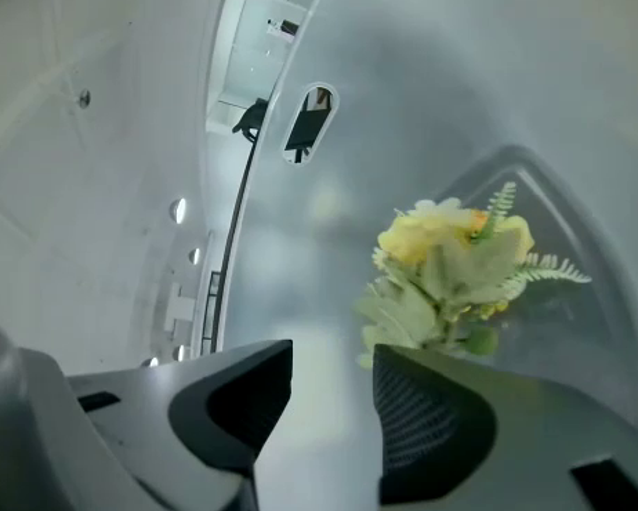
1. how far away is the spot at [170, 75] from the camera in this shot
Around 85.9 in.
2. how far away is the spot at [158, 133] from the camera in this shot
Around 116.7 in.
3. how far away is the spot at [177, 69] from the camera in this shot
Around 84.6 in.
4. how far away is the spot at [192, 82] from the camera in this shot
Around 95.2 in.
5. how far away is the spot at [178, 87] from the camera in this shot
Around 94.9 in.
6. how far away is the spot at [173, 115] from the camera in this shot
Around 110.1 in.
